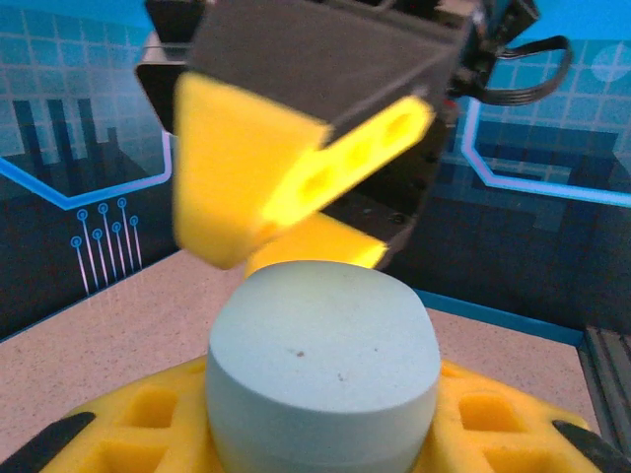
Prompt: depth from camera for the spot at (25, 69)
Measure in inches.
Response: 19.1 inches

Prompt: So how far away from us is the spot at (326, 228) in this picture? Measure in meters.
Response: 0.156 meters

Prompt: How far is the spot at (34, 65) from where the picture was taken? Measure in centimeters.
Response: 49.3 centimeters

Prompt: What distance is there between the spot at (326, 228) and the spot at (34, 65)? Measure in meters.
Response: 0.546 meters

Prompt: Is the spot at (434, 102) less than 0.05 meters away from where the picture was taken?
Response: nope

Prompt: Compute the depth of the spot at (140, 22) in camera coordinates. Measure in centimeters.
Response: 61.5 centimeters

